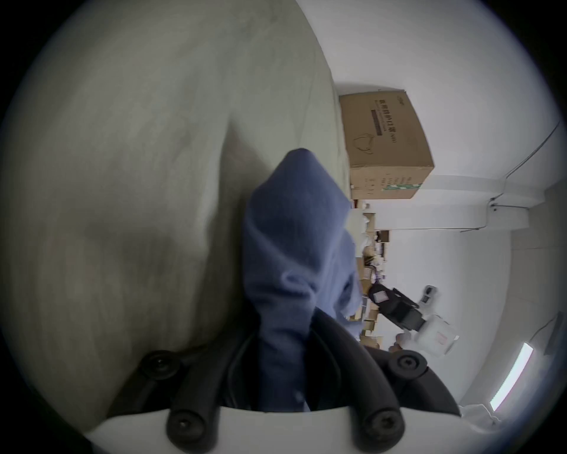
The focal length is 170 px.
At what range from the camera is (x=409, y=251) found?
2.564 meters

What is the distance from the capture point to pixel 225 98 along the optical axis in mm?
68

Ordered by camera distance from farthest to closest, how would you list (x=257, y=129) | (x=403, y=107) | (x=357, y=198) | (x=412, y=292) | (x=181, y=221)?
(x=412, y=292) > (x=357, y=198) > (x=403, y=107) > (x=257, y=129) > (x=181, y=221)

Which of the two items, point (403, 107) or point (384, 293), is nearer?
point (384, 293)

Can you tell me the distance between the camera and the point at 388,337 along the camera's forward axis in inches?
90.37

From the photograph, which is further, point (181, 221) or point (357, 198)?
point (357, 198)

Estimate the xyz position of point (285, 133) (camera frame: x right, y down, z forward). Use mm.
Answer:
(2, -84, 135)

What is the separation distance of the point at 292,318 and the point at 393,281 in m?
3.401

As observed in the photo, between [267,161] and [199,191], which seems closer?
[199,191]

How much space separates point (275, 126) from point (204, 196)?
0.089 m

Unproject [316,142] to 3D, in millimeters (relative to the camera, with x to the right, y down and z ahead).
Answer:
(49, -128, 229)

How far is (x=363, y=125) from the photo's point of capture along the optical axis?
782 millimetres

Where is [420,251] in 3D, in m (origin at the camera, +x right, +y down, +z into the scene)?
(2.562, 0.448, 2.465)

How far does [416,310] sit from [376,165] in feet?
2.470

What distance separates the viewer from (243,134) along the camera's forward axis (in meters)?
0.086

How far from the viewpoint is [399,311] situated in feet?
0.688

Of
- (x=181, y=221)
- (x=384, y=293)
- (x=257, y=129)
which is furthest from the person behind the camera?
(x=384, y=293)

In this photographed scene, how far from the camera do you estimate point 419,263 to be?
7.990ft

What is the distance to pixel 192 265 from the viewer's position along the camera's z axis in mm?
61

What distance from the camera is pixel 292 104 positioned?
0.148 meters

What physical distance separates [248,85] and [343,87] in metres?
1.165

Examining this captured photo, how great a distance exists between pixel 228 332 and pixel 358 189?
1.144 m

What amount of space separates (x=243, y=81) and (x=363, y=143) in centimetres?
91.3
